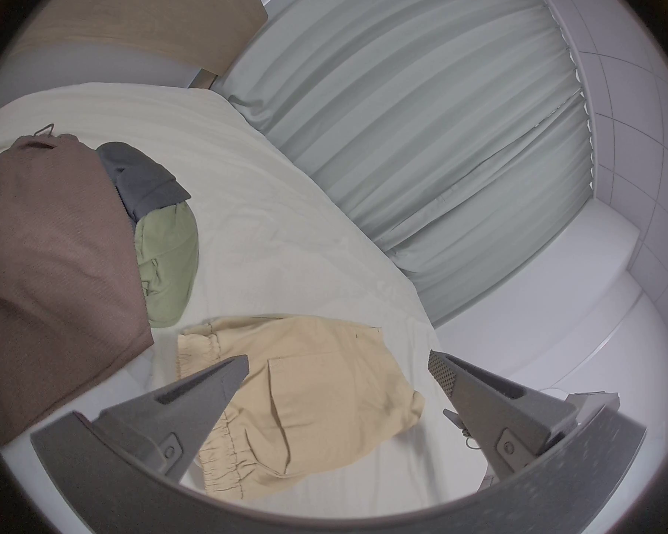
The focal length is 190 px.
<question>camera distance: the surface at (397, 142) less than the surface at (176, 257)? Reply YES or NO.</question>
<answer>NO</answer>
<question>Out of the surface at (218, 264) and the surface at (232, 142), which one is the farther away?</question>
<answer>The surface at (232, 142)</answer>
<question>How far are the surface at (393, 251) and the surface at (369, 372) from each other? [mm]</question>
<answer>Around 1183 mm</answer>
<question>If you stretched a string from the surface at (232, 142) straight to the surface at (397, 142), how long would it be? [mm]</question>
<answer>Around 850 mm</answer>
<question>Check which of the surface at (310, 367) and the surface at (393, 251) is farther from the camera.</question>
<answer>The surface at (393, 251)</answer>
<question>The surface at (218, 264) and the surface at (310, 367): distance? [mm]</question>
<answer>Around 187 mm</answer>
